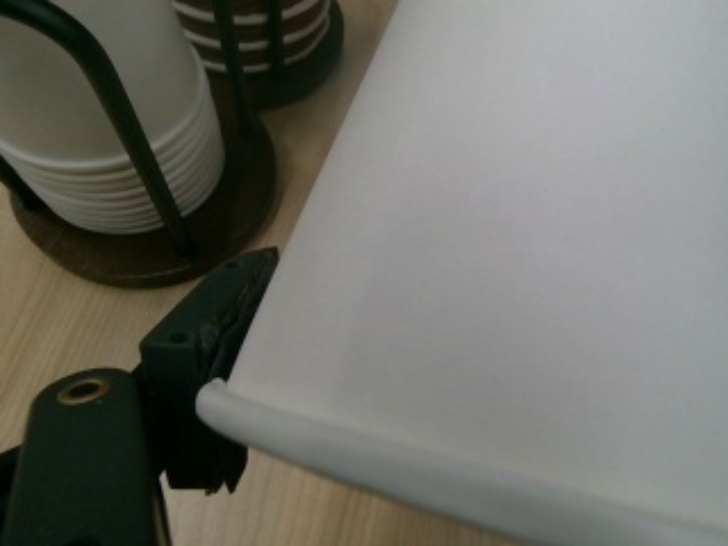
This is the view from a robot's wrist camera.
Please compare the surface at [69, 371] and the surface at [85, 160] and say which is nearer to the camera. The surface at [85, 160] is in front.
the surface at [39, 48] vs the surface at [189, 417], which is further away Farther: the surface at [39, 48]
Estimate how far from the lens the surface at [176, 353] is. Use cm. Roughly 7.0 centimeters.
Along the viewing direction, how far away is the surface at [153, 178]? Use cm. Maybe 15.8 centimeters.
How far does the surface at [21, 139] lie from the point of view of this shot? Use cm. Estimated at 16.3 centimeters.
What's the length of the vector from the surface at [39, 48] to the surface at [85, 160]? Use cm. 4.1 centimeters or so.
